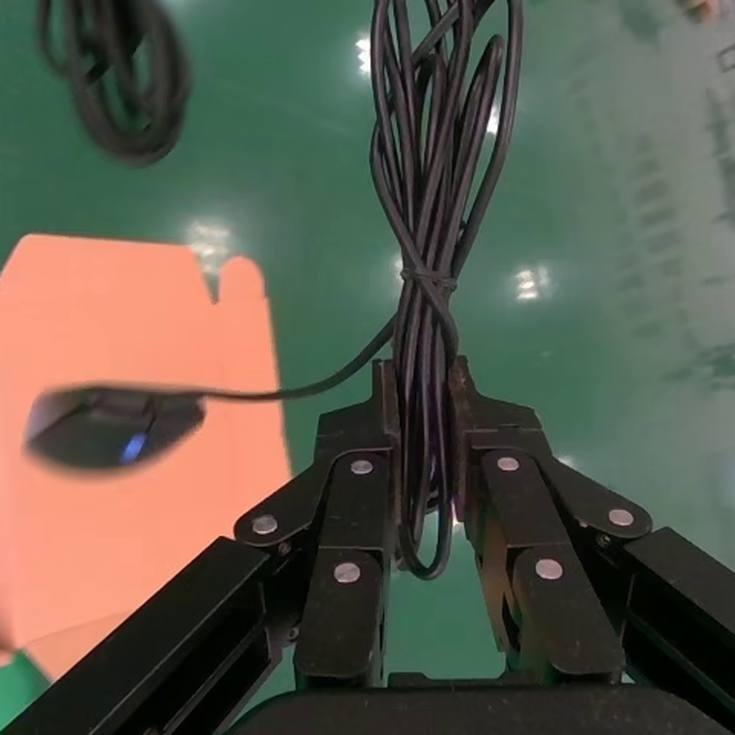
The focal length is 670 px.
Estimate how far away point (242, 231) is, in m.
0.659
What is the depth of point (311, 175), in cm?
75.0
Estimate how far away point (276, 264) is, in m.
0.683
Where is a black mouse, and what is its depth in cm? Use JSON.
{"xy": [101, 427], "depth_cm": 46.7}
